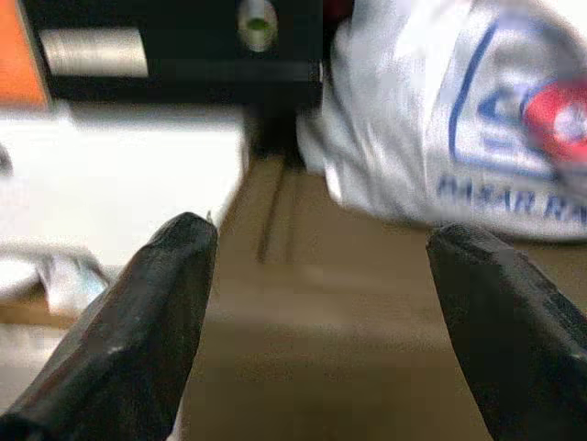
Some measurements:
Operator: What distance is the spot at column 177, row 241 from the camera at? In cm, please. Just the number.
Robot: 7.6
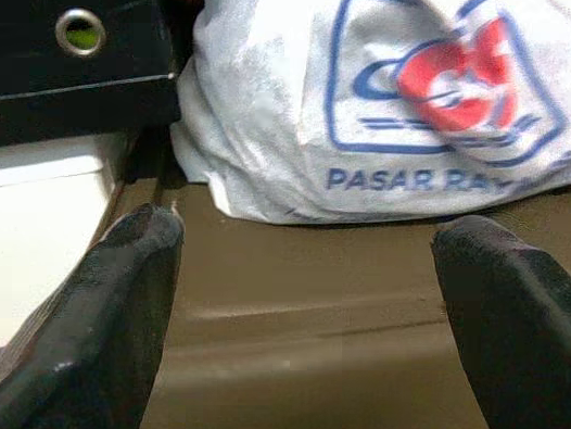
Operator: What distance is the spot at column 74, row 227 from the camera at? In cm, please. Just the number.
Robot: 32.9
